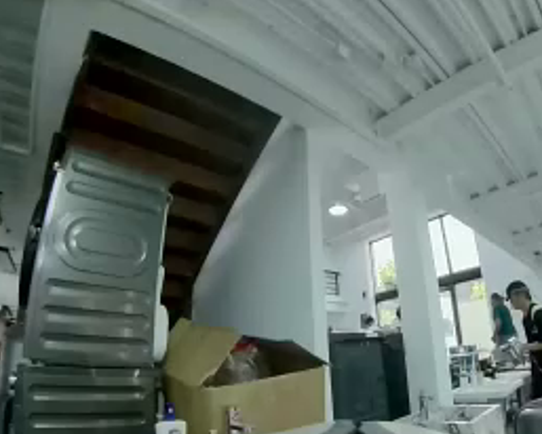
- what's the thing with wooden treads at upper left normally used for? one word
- climbing
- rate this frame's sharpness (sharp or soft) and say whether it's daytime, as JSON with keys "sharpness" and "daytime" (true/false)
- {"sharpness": "soft", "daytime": true}
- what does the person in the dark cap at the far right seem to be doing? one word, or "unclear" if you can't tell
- unclear
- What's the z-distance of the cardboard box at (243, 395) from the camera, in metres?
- 1.03 m
